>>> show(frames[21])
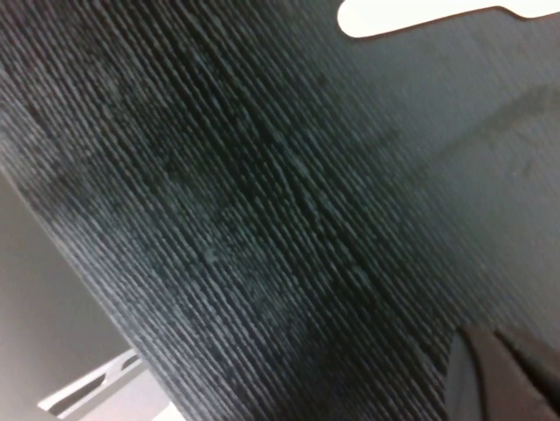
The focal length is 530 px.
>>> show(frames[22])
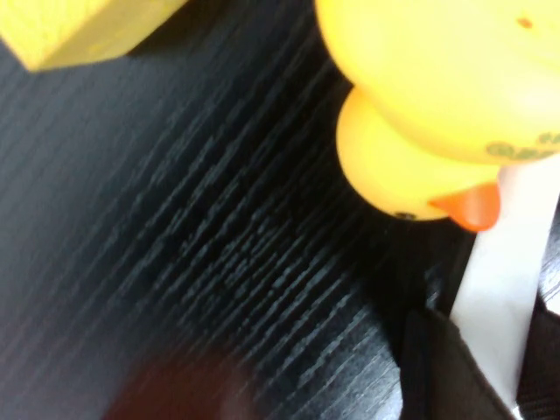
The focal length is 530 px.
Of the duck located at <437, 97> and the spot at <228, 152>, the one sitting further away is the spot at <228, 152>.
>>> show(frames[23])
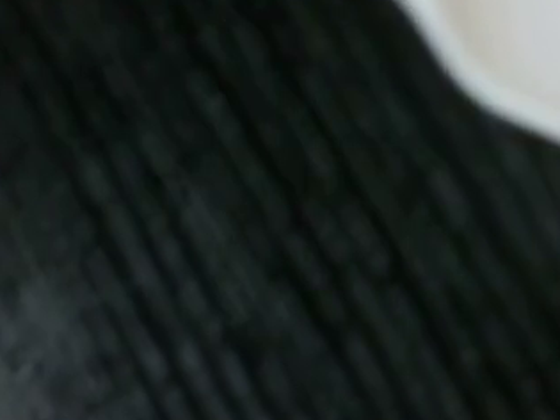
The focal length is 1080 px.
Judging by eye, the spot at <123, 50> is 140 mm from the camera.
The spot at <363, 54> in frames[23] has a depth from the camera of 135 mm.
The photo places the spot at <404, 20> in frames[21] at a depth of 312 mm.
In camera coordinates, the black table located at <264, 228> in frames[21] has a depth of 311 mm.
